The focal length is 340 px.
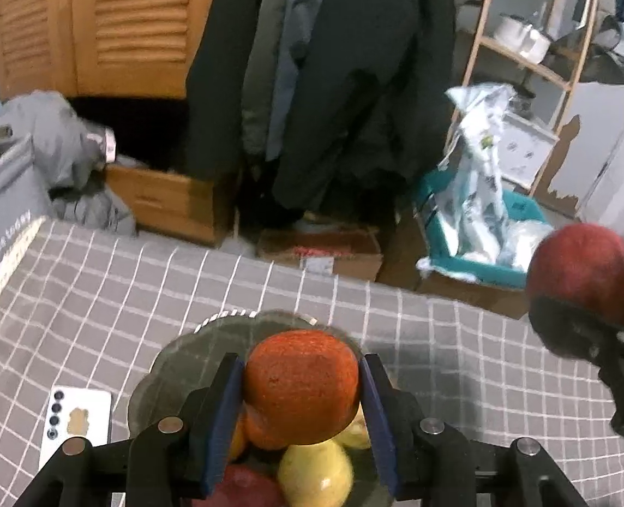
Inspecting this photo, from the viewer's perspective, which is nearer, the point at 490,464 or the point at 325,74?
the point at 490,464

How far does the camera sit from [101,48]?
1.712 ft

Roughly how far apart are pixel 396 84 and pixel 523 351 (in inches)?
19.12

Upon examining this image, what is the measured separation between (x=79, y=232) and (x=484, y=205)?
2.211ft

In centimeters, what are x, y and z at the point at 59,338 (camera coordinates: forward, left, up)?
(29.2, 28.6, -9.2)

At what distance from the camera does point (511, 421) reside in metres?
0.315

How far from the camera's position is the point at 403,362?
13.58 inches

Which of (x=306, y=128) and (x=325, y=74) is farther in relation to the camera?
(x=306, y=128)

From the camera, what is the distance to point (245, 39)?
453 millimetres

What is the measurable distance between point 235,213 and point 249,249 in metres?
0.108

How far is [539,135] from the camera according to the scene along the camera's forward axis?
638 millimetres

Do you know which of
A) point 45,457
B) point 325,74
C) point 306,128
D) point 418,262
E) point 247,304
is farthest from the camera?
point 418,262

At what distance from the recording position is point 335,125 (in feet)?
1.636

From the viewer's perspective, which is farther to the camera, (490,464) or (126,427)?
(126,427)

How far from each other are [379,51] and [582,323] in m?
0.468

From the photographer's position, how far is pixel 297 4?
0.402 metres

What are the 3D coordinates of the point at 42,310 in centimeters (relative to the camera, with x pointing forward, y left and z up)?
(30.2, 32.4, -6.3)

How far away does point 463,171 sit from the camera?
0.560m

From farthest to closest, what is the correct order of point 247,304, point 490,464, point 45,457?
1. point 247,304
2. point 45,457
3. point 490,464

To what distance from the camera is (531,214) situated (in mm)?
716

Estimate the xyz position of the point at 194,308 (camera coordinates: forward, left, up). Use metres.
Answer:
(0.357, 0.132, -0.061)

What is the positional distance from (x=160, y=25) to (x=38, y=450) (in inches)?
27.83

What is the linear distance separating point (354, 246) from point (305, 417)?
0.715 metres
